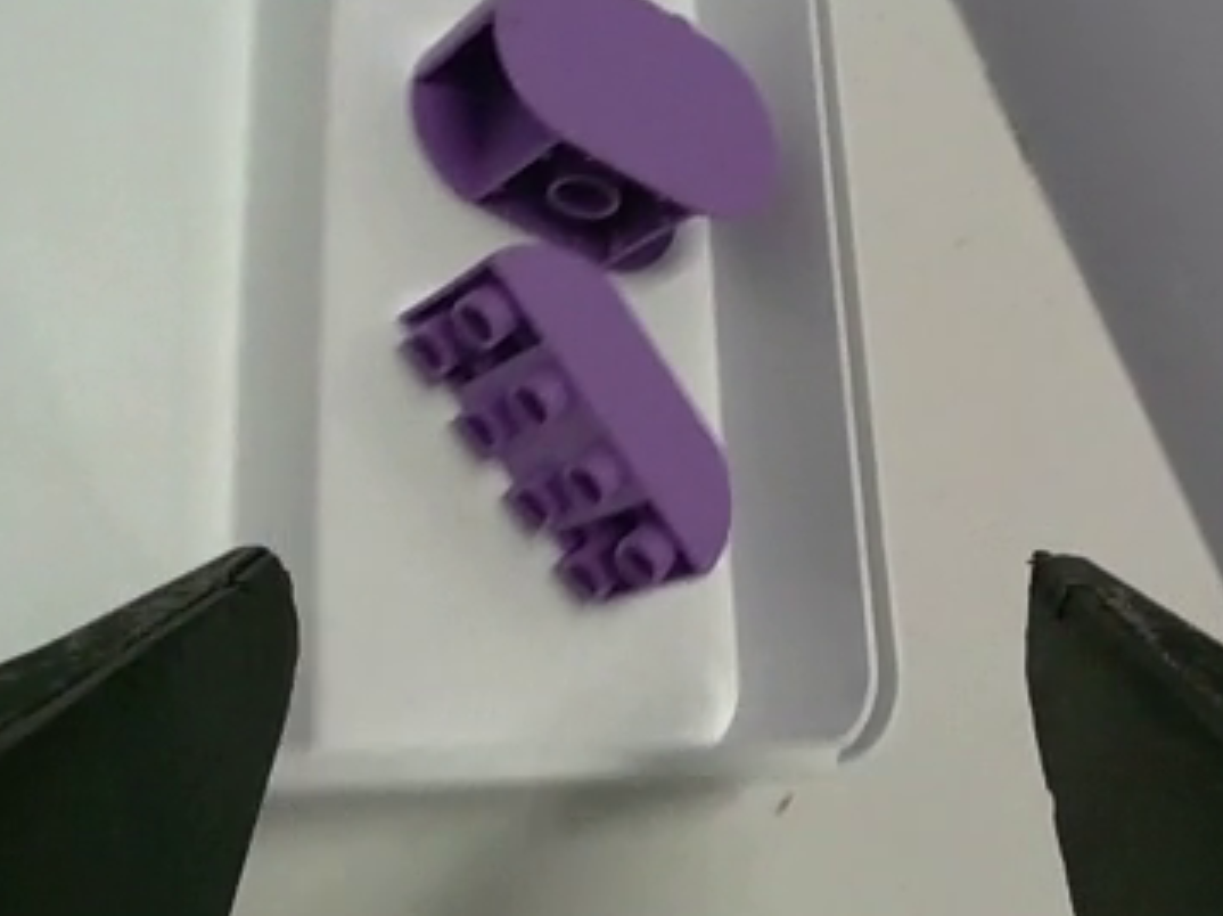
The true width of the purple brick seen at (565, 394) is 3.4 centimeters.
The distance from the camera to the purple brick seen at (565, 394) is 21.8 centimeters.
